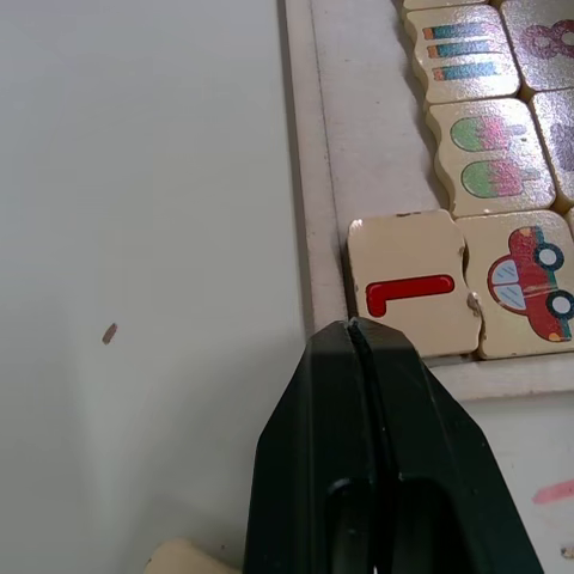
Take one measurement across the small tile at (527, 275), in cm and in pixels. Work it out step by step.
True span ≈ 3.5 cm
Edge pixels: (518, 213), (539, 353)
Span in pixels = √((539 - 518)² + (353 - 213)²) = 142 px
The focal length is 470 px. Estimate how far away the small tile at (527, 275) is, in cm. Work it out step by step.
Distance from the camera = focal length × true span / span in pixels = 470 × 3.5 / 142 = 11.6 cm
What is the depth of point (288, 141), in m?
0.14
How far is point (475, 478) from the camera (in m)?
0.06
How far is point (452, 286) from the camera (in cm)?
11.3
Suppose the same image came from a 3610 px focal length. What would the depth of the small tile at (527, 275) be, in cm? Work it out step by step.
Distance from the camera = focal length × true span / span in pixels = 3610 × 3.5 / 142 = 89.0 cm
